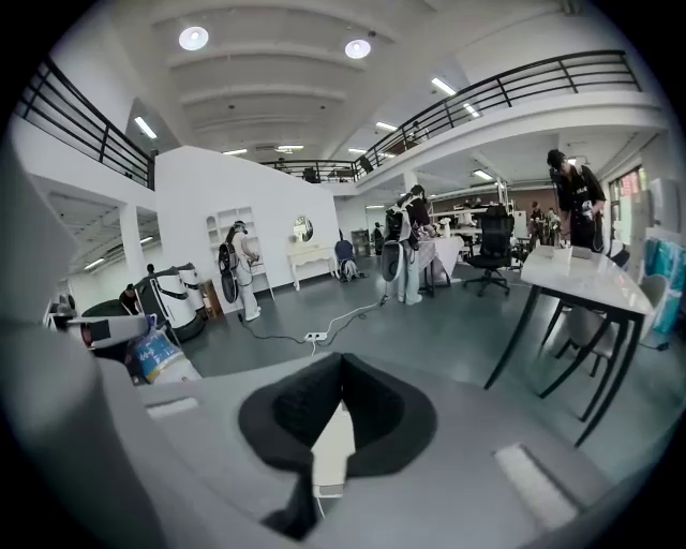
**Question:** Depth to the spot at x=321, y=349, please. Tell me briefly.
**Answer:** Somewhere near 144 cm.

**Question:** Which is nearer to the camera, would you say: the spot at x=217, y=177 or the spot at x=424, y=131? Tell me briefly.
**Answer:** Closer: the spot at x=217, y=177

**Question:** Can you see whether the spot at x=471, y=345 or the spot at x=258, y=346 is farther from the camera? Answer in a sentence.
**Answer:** The spot at x=258, y=346, it's more distant.

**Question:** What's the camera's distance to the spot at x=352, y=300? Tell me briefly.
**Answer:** Somewhere near 242 cm.

